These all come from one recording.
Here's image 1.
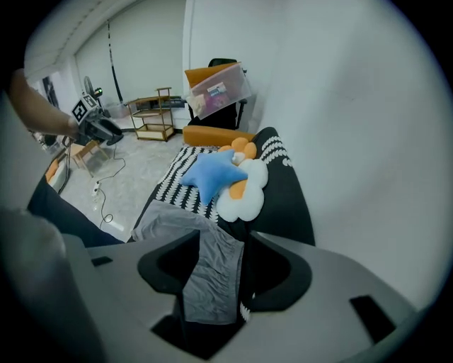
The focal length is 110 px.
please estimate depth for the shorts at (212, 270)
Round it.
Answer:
Roughly 36 cm.
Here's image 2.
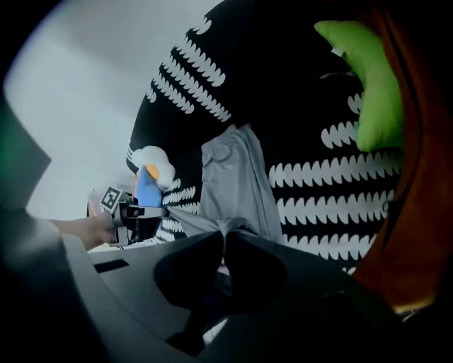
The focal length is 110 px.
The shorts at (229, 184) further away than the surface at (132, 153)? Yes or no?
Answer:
No.
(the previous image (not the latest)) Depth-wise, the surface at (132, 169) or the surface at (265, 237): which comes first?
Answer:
The surface at (265, 237).
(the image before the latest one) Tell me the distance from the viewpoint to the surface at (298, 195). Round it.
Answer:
Roughly 30 cm.
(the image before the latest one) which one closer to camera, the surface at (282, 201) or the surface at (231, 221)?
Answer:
The surface at (282, 201).
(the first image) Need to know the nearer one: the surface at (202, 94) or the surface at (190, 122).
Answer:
The surface at (202, 94).
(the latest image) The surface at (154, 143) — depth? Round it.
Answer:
Roughly 46 cm.
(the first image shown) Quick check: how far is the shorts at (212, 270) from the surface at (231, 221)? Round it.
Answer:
Roughly 22 cm.
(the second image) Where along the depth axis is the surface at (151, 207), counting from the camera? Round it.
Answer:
Roughly 24 cm.
